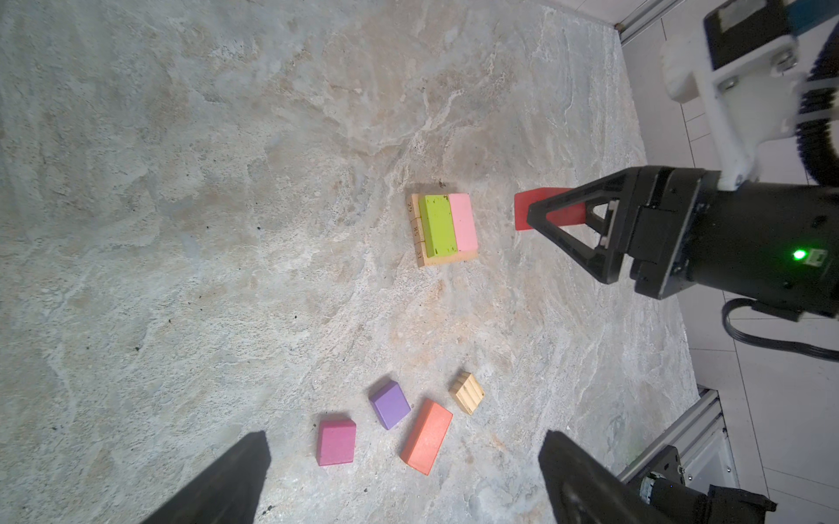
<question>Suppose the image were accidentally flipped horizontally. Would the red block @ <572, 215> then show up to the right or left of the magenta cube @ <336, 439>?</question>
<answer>Left</answer>
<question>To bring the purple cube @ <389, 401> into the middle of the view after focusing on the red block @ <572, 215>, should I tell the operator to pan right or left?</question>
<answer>Left</answer>
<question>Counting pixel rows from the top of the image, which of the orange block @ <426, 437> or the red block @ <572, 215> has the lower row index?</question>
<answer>The red block</answer>
